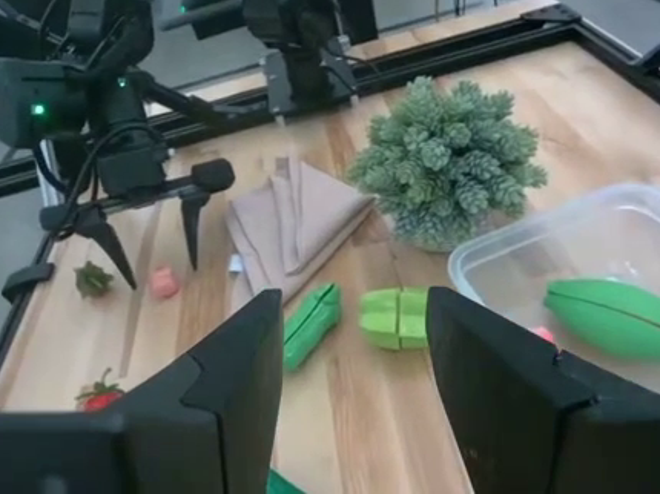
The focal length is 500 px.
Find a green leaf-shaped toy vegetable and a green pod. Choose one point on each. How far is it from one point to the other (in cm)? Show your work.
Green leaf-shaped toy vegetable: pixel (94, 279), depth ≈ 51.5 cm
Green pod: pixel (622, 318), depth ≈ 31.9 cm
Gap across the image ≈ 42.5 cm
Depth gap = 51.5 - 31.9 = 19.6 cm
Distance = √(gap across the image² + depth gap²) = √(42.5² + 19.6²) = 46.8 cm
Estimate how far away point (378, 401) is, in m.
0.368
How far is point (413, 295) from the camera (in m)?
0.379
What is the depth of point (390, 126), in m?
0.407
